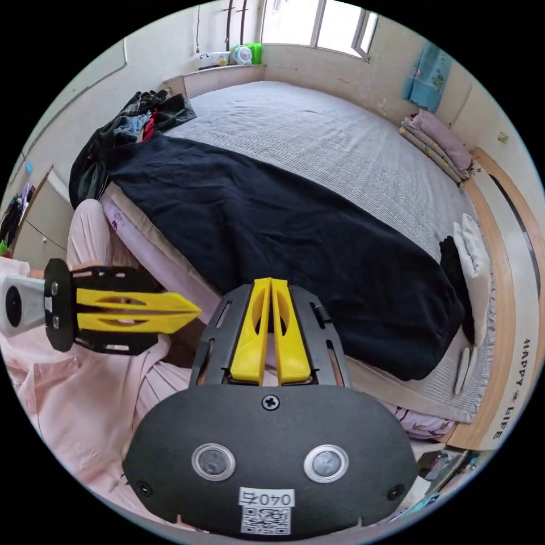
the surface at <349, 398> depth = 44 mm
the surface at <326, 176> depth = 390 mm
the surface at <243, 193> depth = 311 mm
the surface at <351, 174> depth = 415 mm
